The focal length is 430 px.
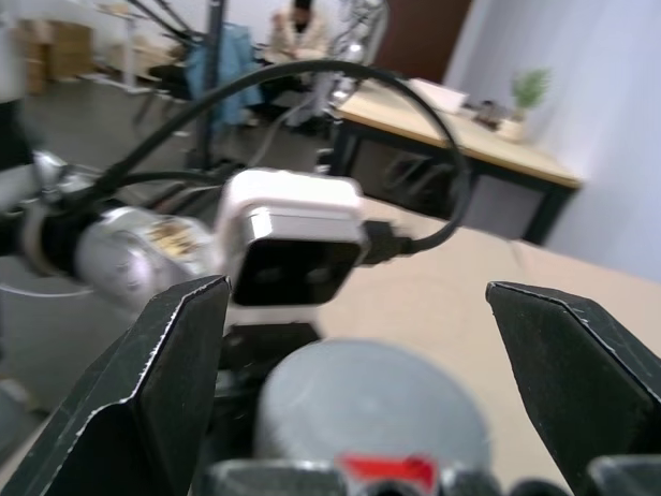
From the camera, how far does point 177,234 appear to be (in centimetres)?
24.1

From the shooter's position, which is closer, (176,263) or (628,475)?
(628,475)

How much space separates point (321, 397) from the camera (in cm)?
9.1

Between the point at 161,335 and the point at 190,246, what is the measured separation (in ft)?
0.578

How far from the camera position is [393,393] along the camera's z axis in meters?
0.096

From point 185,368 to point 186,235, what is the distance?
0.601 ft

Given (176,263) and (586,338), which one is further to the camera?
(176,263)

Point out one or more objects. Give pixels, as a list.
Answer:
- seated person (299, 31)

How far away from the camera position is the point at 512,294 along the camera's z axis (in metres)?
0.092

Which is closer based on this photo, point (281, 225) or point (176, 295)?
point (176, 295)

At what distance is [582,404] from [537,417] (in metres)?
0.016

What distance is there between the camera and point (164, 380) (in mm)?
63

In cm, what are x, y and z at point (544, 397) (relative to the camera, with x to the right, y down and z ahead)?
(4.1, 2.9, 8.1)

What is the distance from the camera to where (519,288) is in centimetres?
9.2

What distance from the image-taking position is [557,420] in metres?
0.077

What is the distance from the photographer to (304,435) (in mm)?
83

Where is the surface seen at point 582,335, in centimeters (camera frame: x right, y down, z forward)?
(4.2, 1.5, 7.0)

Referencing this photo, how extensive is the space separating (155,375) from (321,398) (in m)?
0.040
